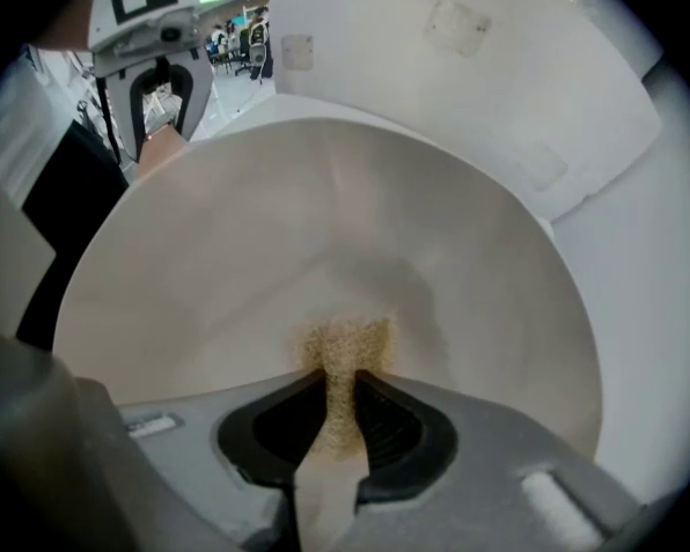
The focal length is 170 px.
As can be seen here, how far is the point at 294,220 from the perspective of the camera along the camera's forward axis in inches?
6.41

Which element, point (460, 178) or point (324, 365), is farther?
point (460, 178)

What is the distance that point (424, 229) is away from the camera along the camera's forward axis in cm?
14.9

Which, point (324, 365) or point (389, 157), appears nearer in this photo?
point (324, 365)

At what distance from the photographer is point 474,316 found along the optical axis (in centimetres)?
13.3

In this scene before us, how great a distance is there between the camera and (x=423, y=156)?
0.160 metres

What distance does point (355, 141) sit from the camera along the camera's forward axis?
0.167 meters

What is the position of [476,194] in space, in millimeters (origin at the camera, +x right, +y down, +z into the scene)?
(137, -85, 149)

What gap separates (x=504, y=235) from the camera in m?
0.135

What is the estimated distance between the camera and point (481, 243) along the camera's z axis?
0.134 metres

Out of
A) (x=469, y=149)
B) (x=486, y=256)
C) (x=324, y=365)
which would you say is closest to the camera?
(x=324, y=365)

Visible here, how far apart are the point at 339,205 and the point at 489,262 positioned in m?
0.149

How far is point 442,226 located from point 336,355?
0.459ft

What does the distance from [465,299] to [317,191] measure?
0.569 ft

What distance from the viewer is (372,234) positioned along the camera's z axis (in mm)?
159

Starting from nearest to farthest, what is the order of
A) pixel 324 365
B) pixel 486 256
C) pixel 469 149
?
pixel 324 365
pixel 486 256
pixel 469 149

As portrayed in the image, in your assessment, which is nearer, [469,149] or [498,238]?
[498,238]

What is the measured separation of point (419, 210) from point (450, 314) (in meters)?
0.097

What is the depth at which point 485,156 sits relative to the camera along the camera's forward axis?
0.171 meters

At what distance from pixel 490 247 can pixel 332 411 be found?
0.609ft

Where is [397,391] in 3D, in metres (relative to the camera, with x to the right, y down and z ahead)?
(0.025, 0.055, 0.072)

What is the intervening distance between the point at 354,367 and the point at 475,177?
0.227 m

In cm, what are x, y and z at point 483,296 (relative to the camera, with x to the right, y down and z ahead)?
(12.4, 1.8, 13.3)
